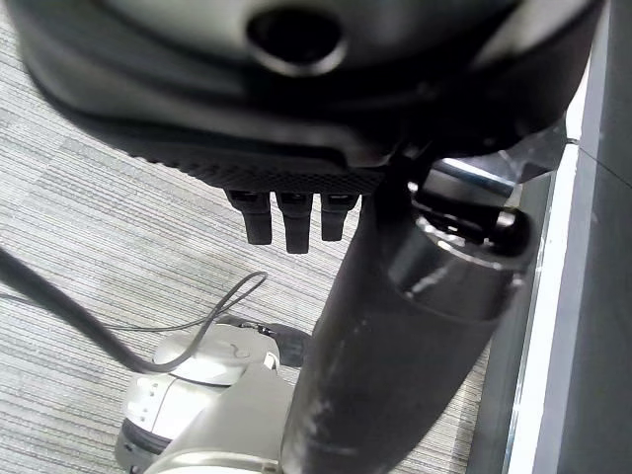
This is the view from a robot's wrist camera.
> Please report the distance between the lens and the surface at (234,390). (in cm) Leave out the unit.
19.8
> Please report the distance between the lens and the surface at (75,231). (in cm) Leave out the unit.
47.4
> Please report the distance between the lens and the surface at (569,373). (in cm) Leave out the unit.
53.2
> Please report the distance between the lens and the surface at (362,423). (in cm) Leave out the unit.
7.3
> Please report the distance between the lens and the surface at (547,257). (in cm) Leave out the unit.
56.2
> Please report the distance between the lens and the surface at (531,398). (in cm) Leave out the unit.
50.5
